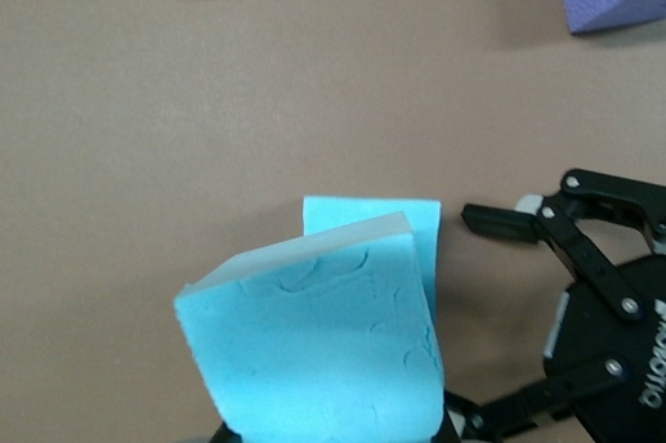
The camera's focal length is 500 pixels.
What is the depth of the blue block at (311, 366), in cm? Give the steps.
Physical size ≈ 5.7 cm
Endpoints: (210, 394), (433, 333)
Apparent size = √((433 - 210)² + (394 - 333)²) = 231 px
Depth = focal length × physical size / apparent size = 500 × 5.7 / 231 = 12.3 cm
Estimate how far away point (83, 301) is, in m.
0.26
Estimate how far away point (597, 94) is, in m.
0.28
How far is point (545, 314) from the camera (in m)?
0.29
